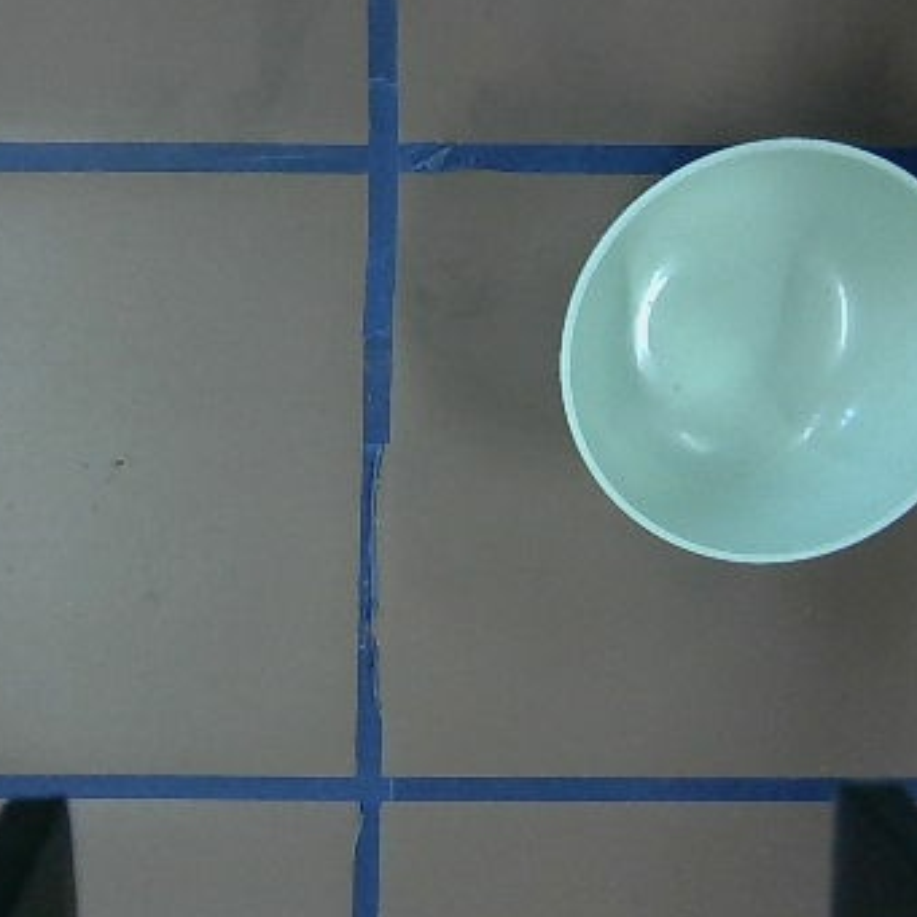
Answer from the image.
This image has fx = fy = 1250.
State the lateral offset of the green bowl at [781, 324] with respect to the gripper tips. My estimate is 13.8 centimetres right.
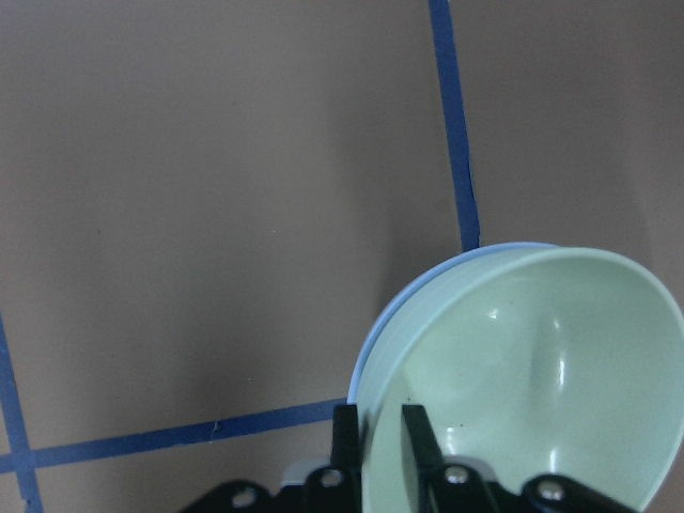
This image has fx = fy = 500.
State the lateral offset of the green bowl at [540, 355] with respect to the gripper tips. My estimate is 7.5 centimetres right.
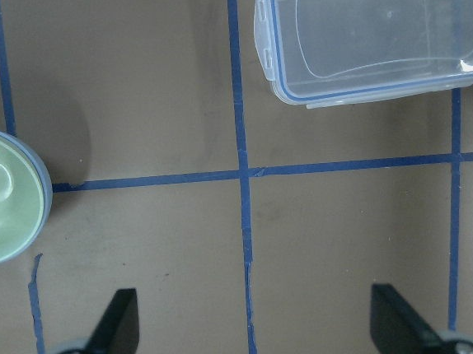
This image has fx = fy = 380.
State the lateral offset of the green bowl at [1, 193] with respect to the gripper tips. My estimate is 24.9 centimetres left.
